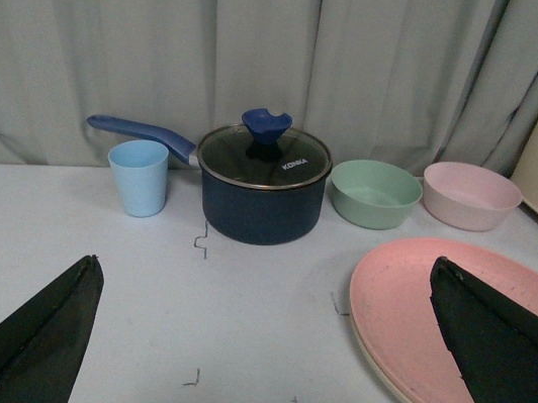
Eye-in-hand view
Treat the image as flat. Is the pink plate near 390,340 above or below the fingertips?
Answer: Below.
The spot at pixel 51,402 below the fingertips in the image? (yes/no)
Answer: Yes.
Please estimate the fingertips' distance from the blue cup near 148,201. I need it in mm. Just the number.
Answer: 438
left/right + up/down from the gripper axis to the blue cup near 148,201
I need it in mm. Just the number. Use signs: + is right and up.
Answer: [-103, -225]
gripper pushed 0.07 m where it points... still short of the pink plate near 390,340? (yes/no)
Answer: Yes.
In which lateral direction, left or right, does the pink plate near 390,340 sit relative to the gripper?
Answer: right
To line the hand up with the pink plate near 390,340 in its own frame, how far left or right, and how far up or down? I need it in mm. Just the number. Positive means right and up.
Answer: [147, -247]
